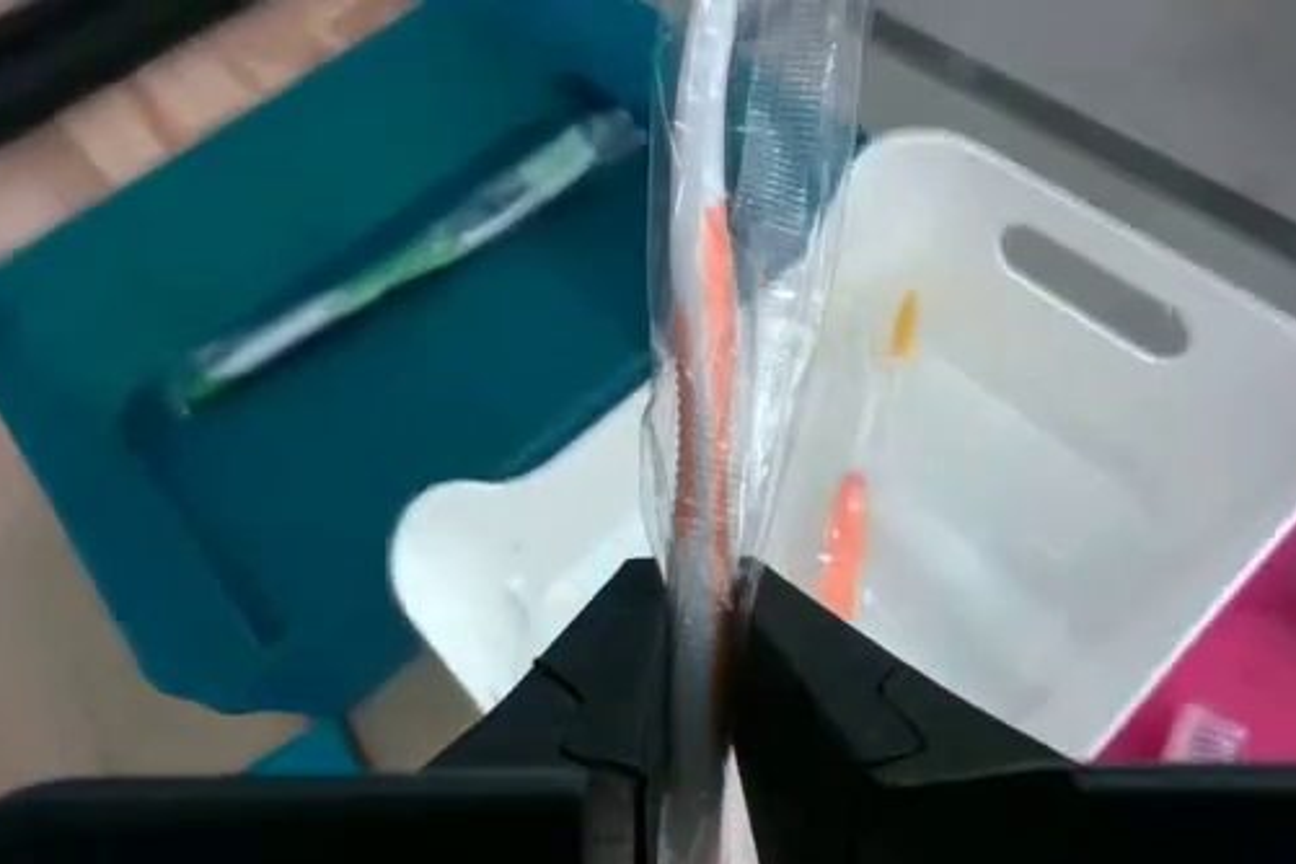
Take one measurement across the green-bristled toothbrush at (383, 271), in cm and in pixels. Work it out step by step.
Actual size ≈ 21.4 cm
Endpoints: (171, 399), (632, 123)
Size in pixels = √((632 - 171)² + (399 - 123)²) = 537 px
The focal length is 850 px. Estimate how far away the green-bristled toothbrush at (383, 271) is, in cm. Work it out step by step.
Depth = focal length · actual size / size in pixels = 850 · 21.4 / 537 = 33.9 cm
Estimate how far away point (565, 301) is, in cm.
32.9
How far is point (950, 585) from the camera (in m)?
0.254
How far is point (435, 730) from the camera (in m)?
0.255
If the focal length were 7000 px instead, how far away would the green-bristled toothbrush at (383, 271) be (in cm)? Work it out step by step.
Depth = focal length · actual size / size in pixels = 7000 · 21.4 / 537 = 279.0 cm
